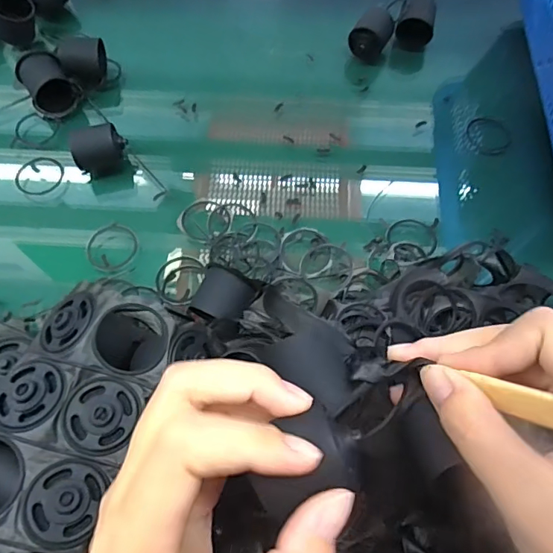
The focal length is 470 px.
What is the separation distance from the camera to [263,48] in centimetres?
73.1

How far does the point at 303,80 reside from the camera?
750 mm

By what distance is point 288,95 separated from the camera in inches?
29.97

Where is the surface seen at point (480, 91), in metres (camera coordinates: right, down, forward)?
(0.205, -0.186, 0.468)

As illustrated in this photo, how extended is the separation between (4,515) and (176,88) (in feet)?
2.20

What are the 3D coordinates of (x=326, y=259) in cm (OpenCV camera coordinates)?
(3.4, -1.1, 32.1)

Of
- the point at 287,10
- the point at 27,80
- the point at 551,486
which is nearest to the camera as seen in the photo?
the point at 551,486

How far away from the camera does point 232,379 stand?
0.16m

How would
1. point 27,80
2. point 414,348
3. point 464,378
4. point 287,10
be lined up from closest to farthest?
1. point 464,378
2. point 414,348
3. point 27,80
4. point 287,10

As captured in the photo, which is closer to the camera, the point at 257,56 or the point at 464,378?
the point at 464,378

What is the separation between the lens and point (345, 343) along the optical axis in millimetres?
279

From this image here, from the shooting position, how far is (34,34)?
16.56 inches

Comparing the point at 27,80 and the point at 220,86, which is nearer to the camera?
the point at 27,80

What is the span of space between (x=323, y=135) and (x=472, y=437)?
681 millimetres

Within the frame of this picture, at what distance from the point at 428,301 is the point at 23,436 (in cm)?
22.5

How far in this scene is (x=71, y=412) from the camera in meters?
0.21

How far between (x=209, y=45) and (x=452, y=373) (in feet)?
2.27

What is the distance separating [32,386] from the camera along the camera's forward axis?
211 mm

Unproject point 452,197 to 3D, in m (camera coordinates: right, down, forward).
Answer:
(0.183, -0.082, 0.486)

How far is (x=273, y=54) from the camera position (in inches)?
28.93

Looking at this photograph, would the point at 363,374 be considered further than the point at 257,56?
No

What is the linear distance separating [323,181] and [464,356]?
594 mm

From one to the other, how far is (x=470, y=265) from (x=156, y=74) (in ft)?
2.00
